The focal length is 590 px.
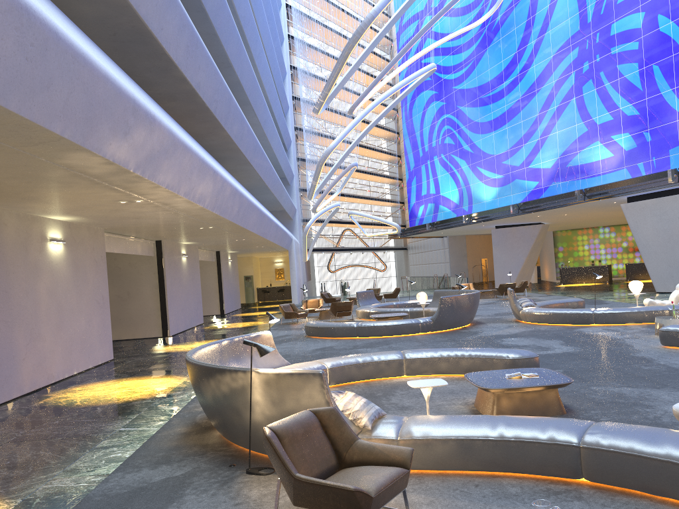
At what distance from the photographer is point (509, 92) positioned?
3303 cm

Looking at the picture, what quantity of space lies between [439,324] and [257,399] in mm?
10984

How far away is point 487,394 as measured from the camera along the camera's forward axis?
724 centimetres

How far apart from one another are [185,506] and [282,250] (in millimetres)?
32942

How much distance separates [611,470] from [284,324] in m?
18.4

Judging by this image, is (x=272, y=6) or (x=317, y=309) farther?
(x=272, y=6)

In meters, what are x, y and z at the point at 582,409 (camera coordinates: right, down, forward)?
(2.95, 1.63, 7.13)

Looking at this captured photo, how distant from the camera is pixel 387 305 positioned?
24.3 meters

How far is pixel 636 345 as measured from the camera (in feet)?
38.0

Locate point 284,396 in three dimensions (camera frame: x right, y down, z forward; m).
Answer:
(-0.52, 1.15, 5.54)

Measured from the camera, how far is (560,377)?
7.20 metres

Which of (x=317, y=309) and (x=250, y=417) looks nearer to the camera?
(x=250, y=417)

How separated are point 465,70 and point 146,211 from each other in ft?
98.0

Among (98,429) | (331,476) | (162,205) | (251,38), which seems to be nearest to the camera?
(331,476)

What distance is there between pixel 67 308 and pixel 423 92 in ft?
116

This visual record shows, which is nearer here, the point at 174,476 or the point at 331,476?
the point at 331,476

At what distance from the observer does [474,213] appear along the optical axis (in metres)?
34.4

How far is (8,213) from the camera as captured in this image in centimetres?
1082

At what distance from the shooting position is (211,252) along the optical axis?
101ft

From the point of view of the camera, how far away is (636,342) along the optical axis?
11917 millimetres

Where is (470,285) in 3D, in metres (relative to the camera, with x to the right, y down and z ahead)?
(6.94, 0.60, 31.12)

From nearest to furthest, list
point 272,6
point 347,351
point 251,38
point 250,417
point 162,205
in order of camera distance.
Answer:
point 250,417, point 162,205, point 347,351, point 251,38, point 272,6

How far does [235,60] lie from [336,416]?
632 inches
